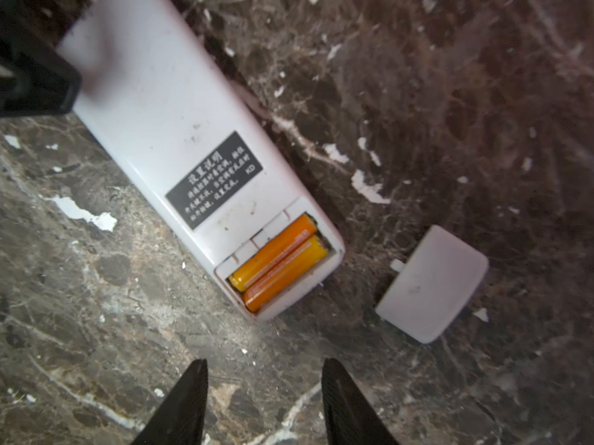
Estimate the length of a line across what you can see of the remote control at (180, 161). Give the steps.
Actual span: about 5.3 cm
Opposite edges: (140, 191), (249, 111)
Span in pixels = sqrt((249 - 140)^2 + (191 - 111)^2) = 135 px
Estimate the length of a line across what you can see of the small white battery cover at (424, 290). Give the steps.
Actual span: about 4.9 cm
Opposite edges: (400, 329), (458, 238)
Span in pixels = sqrt((458 - 400)^2 + (329 - 238)^2) = 108 px
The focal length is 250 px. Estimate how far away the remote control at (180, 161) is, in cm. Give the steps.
Depth = focal length * actual span / span in pixels = 250 * 5.3 / 135 = 9.8 cm
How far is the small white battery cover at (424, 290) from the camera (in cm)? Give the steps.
Depth = focal length * actual span / span in pixels = 250 * 4.9 / 108 = 11.3 cm
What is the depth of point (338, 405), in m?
0.072
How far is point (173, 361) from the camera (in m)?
0.134
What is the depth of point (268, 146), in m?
0.098
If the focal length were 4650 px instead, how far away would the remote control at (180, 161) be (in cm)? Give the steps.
Depth = focal length * actual span / span in pixels = 4650 * 5.3 / 135 = 182.6 cm
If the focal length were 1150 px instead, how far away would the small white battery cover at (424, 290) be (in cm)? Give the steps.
Depth = focal length * actual span / span in pixels = 1150 * 4.9 / 108 = 52.2 cm
